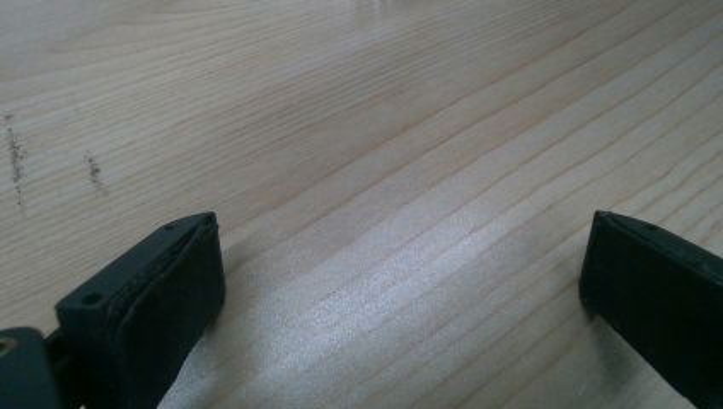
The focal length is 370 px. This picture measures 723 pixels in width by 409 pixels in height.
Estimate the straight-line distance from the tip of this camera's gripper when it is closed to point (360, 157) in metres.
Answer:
0.02

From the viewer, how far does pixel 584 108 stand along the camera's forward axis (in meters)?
0.13

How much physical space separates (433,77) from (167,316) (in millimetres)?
112

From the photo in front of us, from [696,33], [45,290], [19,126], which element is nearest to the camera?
[45,290]

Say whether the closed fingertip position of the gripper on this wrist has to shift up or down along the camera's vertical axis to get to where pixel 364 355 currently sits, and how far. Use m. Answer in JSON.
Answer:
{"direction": "down", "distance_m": 0.032}

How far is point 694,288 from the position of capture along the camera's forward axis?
0.208ft

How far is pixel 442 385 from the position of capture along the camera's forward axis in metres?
0.09

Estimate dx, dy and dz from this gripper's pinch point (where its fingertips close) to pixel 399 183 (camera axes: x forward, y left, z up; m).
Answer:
(0.002, -0.002, 0.013)

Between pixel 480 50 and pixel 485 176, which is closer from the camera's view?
pixel 485 176

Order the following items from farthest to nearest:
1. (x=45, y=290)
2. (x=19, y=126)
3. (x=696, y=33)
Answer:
1. (x=696, y=33)
2. (x=19, y=126)
3. (x=45, y=290)

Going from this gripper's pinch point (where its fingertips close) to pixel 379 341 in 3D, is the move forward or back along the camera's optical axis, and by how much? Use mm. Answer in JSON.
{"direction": "back", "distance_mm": 17}

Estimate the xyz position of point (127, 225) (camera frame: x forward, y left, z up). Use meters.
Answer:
(0.107, 0.068, -0.006)

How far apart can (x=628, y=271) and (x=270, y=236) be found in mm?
87

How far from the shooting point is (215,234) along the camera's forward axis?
81 mm

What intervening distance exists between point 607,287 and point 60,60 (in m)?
0.19

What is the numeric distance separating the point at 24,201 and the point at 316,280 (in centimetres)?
9.2

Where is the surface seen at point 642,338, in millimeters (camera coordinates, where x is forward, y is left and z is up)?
(74, -57, -27)

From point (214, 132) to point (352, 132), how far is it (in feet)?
0.15

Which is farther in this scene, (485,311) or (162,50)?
(162,50)

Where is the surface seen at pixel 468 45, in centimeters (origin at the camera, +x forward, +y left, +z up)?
(14.1, -4.1, 6.1)

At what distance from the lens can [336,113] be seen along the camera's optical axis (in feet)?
0.41

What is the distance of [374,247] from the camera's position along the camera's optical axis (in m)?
0.11

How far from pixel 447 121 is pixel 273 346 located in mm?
88

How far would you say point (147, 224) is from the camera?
0.11m

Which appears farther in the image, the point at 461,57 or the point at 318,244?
the point at 461,57

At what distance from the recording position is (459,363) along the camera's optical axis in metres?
0.09

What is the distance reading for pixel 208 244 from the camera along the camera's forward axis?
0.08 m
